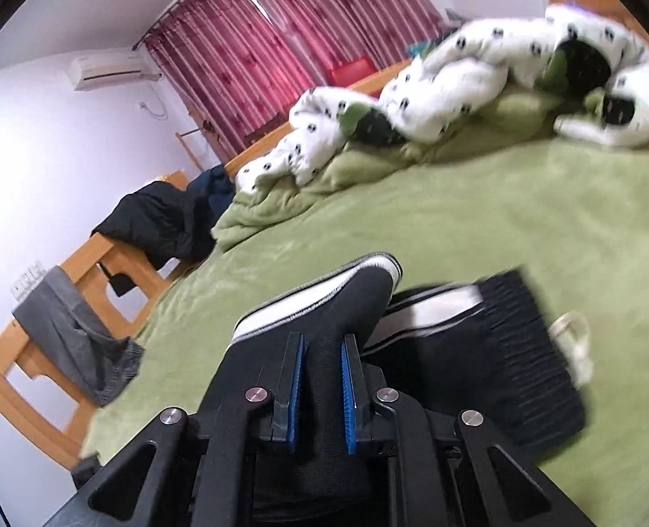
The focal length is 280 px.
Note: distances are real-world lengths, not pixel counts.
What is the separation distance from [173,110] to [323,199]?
2.458 metres

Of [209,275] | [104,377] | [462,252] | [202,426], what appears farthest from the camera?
[209,275]

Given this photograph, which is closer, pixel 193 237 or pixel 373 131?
pixel 373 131

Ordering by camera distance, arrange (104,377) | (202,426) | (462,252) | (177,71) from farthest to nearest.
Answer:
(177,71)
(104,377)
(462,252)
(202,426)

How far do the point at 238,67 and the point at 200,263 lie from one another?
1962 millimetres

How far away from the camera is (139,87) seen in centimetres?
181.1

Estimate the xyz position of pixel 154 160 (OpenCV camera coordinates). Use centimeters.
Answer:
(-135.2, -83.1, 180.7)

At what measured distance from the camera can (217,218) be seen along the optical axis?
1.121m

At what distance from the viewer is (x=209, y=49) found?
6.021ft

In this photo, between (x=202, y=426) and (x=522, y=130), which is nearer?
(x=202, y=426)

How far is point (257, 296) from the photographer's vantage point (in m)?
0.545

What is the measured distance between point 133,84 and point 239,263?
2.488m

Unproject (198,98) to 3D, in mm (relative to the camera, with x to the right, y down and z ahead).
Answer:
(-1205, -1601, 2135)

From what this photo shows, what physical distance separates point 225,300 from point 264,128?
6.921ft

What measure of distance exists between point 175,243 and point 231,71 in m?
1.942

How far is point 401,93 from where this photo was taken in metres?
0.545

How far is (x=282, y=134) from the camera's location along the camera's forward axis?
3.282 feet

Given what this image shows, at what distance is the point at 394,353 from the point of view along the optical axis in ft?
0.547

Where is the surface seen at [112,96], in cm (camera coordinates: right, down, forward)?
(-176.3, -141.1, 149.2)

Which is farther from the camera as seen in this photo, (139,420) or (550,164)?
(139,420)

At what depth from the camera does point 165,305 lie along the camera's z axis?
0.881m

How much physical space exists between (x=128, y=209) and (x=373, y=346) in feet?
3.561

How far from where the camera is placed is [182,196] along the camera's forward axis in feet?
3.427
